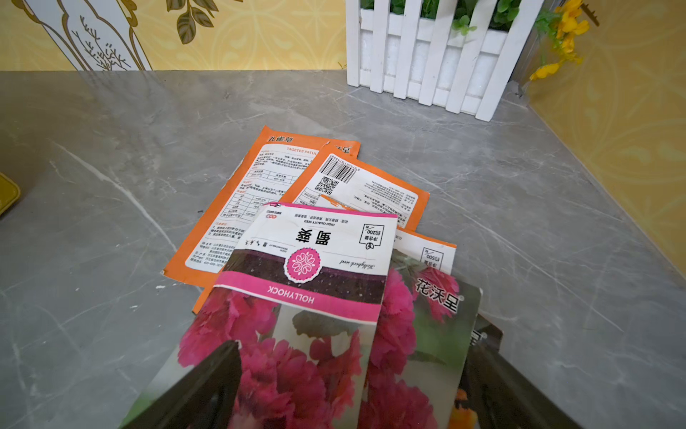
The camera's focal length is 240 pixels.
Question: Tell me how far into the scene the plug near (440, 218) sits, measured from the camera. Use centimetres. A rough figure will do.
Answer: no plug visible

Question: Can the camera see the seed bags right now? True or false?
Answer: true

